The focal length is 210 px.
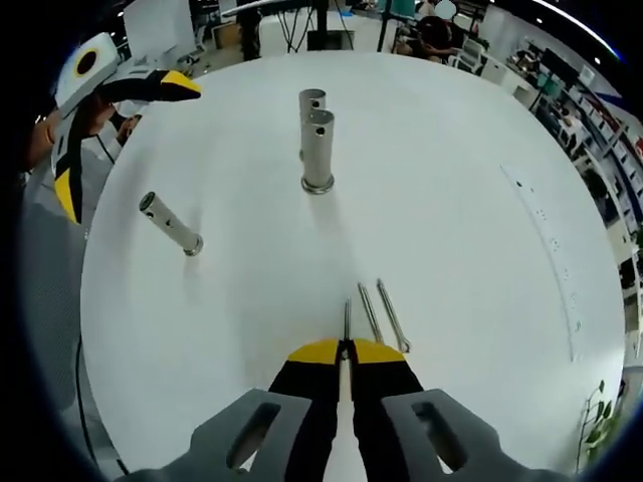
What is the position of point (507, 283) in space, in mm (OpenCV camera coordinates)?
(156, 34, 143)

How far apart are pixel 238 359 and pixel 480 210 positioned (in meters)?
0.239

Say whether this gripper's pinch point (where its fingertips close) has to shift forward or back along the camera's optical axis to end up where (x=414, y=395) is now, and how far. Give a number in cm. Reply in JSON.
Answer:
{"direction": "back", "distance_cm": 7.4}

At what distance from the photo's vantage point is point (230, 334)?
0.118 meters

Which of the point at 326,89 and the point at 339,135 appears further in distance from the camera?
the point at 326,89

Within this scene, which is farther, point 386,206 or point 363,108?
point 363,108

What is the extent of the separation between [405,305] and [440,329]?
33 millimetres

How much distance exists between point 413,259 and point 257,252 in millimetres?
111

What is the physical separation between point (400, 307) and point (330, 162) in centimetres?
11.2

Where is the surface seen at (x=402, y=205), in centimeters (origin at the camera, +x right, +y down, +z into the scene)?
(5.5, -3.3, 16.5)

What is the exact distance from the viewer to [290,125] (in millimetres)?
201

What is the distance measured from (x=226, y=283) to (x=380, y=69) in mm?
438

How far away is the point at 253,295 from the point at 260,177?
0.100 metres

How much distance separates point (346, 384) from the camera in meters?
0.113

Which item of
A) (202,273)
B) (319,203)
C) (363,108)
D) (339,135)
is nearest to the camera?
(202,273)

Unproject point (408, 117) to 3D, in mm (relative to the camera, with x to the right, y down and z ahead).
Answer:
(94, -163, 225)

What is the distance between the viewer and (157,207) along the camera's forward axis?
0.089 meters

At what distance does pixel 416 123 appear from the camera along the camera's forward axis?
22.1 cm

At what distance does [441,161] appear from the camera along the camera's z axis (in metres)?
0.194

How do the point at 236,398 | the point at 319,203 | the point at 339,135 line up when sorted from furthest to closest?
1. the point at 339,135
2. the point at 319,203
3. the point at 236,398

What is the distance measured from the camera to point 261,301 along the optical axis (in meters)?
0.128

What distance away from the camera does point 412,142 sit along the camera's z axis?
202 mm

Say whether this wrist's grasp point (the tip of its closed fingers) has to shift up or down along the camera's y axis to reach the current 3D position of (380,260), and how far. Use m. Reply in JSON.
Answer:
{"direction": "up", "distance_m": 0.051}

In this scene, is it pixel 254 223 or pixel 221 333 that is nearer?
pixel 221 333

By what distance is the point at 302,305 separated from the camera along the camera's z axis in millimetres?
129

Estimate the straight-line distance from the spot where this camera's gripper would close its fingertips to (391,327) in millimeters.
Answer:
34

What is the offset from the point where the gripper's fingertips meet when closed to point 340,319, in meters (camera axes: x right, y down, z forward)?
(-0.001, -0.015, 0.002)
